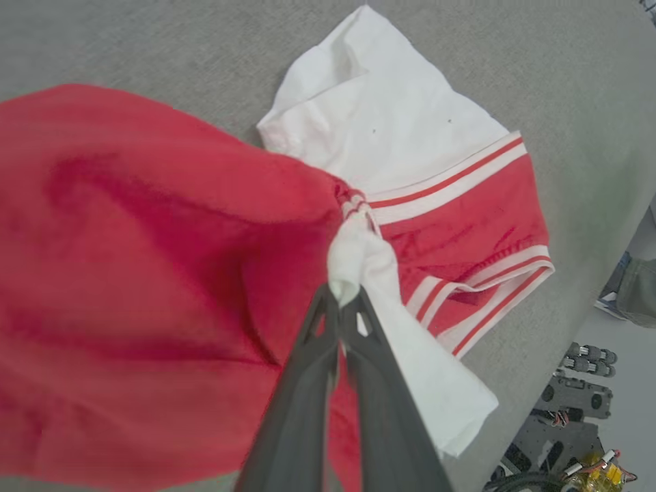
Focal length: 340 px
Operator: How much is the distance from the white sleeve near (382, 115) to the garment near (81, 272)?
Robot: 0.170 metres
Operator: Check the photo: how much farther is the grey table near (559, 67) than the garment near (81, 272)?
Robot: 0.104 metres
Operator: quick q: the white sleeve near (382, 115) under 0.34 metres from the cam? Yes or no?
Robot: yes
